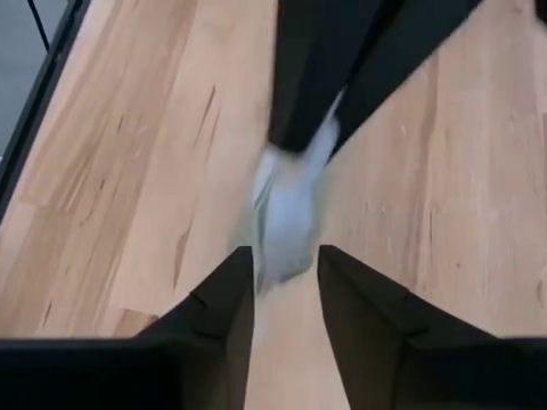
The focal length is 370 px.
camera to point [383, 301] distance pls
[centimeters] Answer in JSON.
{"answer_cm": 7.2}
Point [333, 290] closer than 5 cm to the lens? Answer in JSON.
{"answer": false}
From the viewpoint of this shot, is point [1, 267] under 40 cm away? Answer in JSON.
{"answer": true}
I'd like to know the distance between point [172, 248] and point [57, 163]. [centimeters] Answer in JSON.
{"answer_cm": 11.5}
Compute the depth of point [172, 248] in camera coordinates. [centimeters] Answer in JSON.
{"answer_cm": 26.5}
